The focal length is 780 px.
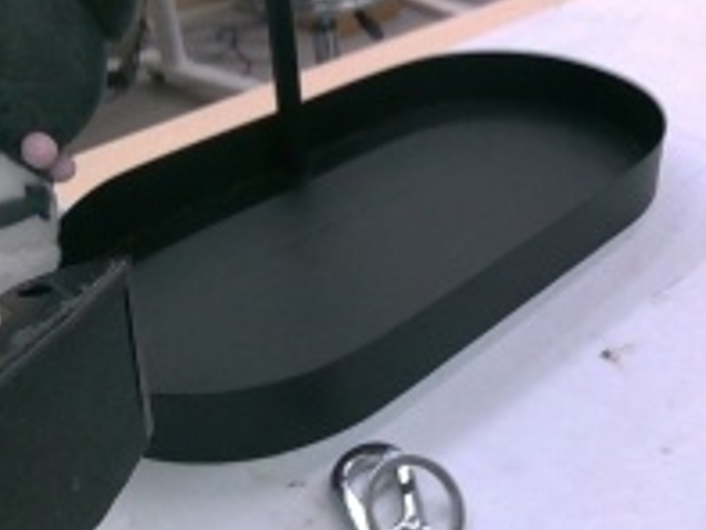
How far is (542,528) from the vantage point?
21.3 centimetres

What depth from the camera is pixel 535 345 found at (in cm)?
27.2

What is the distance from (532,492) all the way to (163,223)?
200mm

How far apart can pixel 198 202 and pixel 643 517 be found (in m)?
0.231

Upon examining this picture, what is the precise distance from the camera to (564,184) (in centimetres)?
35.5

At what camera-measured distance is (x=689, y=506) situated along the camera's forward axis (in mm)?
213

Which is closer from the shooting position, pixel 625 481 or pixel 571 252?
pixel 625 481

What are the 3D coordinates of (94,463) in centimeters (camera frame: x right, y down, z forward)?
(-2.5, 1.9, 7.9)

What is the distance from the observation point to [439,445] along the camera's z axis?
241 millimetres

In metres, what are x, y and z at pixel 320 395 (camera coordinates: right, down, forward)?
(-0.009, 0.039, 0.237)

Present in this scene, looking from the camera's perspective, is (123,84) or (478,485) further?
(123,84)

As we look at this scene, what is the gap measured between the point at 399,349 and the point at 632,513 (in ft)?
0.278

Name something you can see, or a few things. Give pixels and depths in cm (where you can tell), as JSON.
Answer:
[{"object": "metal clasp", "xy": [396, 510], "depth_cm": 22.3}, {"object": "black tray", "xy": [575, 202]}]

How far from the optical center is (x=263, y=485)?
0.773 feet

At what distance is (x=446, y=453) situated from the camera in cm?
23.8

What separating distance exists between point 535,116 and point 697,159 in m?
0.088

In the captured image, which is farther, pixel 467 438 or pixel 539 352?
pixel 539 352

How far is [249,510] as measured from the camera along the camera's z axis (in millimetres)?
229
